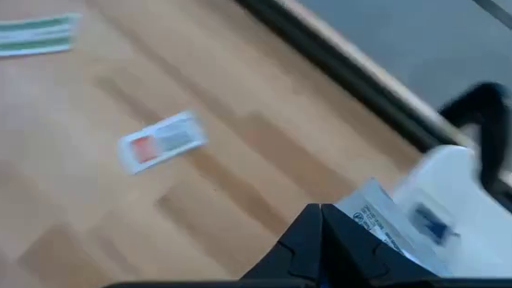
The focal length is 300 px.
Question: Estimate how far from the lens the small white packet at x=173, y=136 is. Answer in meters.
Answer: 0.253 m

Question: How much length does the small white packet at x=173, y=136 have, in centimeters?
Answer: 6.9 cm

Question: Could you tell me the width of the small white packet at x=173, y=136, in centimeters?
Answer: 3.2 cm

